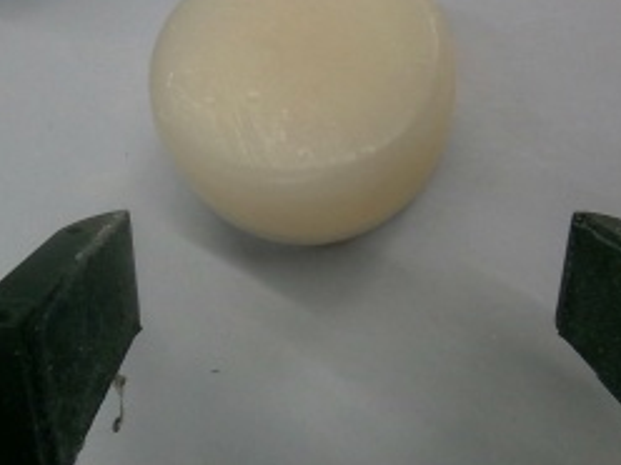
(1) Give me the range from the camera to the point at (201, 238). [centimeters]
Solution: 13.3
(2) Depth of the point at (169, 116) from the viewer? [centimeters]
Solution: 10.4
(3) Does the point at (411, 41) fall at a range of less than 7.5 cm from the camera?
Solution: No
